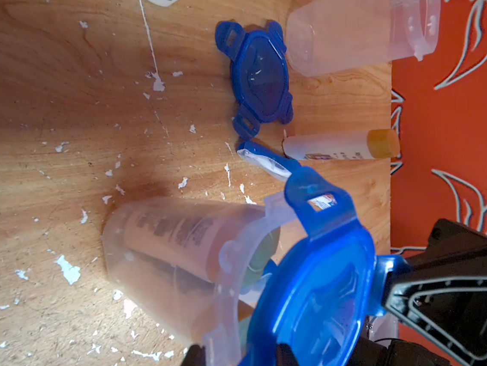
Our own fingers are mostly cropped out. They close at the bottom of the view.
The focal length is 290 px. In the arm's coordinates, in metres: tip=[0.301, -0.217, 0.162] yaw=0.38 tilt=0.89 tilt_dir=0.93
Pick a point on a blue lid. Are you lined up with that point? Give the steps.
Blue lid: at (259, 74)
Spot straight below the gripper: (240, 358)
Gap right in the picture ≈ 0.165 m
Gap up in the picture ≈ 0.155 m
Picture right, in the arm's axes = (cos(yaw), sin(yaw)) = (cos(0.38), sin(0.38)) = (0.929, 0.371)
Picture up, in the arm's axes = (-sin(yaw), cos(yaw)) = (-0.371, 0.929)
Move = gap right · picture right + gap up · picture up = 0.165 · (0.929, 0.371) + 0.155 · (-0.371, 0.929) = (0.096, 0.205) m
Goal = tip + move = (0.301, -0.217) + (0.096, 0.205) = (0.397, -0.012) m
Distance to move = √(0.096² + 0.205²) = 0.226 m
Lined up (within 0.02 m)? 0.226 ≥ 0.02, so no
